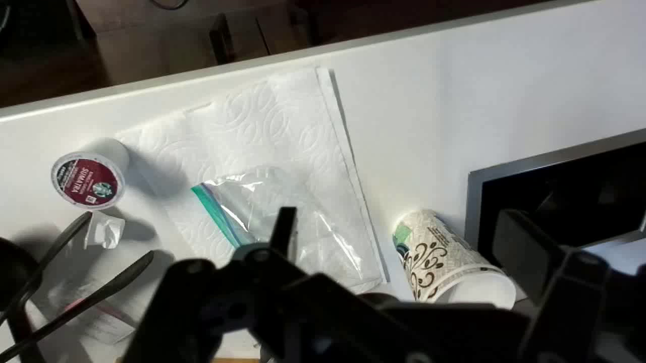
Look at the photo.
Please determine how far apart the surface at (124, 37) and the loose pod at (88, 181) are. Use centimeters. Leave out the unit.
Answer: 90.7
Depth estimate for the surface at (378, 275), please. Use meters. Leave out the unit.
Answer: 0.458
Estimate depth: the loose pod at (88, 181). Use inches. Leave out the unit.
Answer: 11.2
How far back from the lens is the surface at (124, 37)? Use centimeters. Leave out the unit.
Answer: 101.3
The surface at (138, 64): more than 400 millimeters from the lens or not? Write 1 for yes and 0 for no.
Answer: 1
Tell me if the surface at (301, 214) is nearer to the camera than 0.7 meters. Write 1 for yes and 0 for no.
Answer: 1
